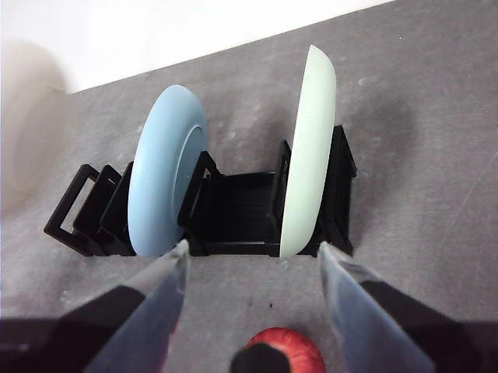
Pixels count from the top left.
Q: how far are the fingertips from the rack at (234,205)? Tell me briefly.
About 13.4 inches.
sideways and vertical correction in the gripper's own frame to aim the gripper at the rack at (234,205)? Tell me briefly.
It's 1.1 inches left and 4.9 inches down.
